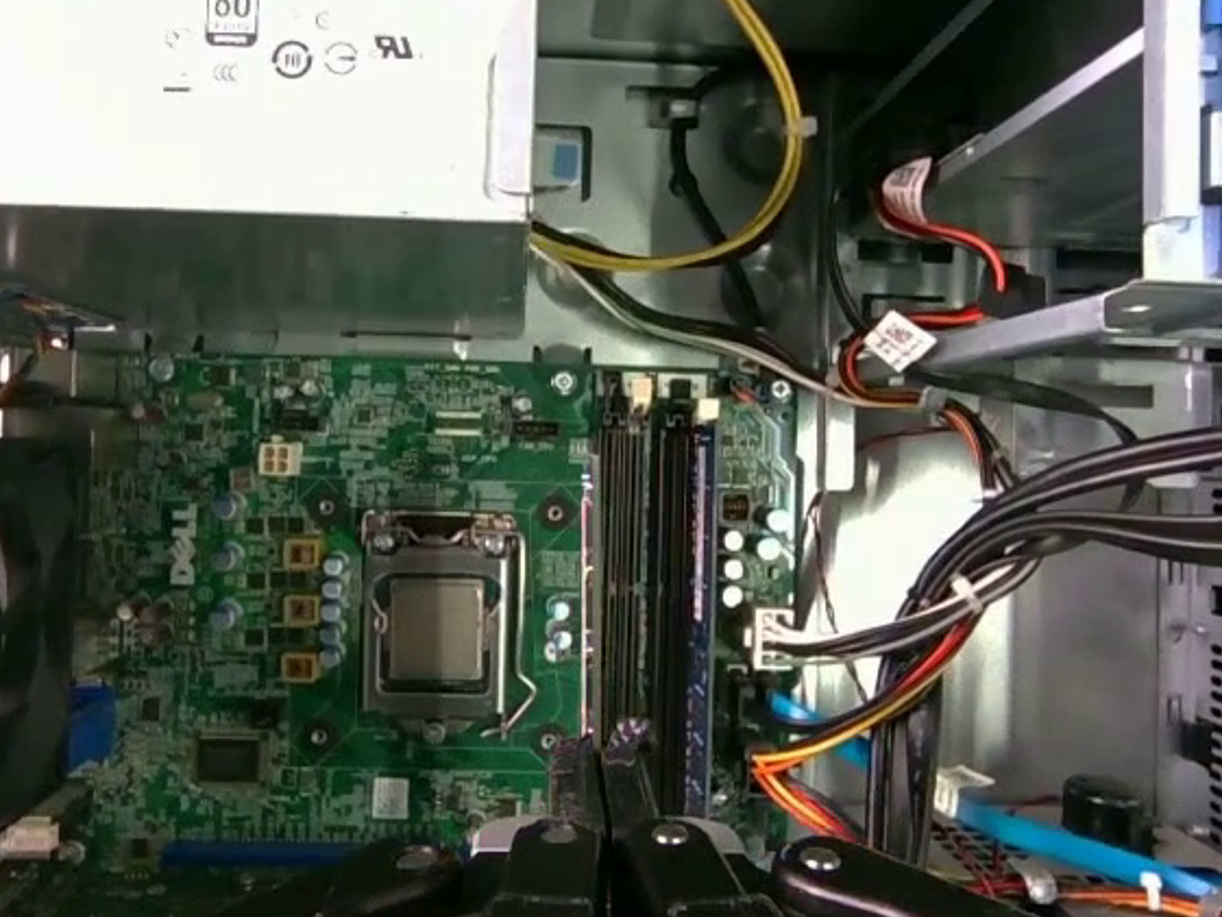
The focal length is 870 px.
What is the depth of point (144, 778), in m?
0.280
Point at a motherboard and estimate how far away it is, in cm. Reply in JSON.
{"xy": [384, 578], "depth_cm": 27.9}
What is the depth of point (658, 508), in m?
0.281
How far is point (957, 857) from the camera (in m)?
0.248
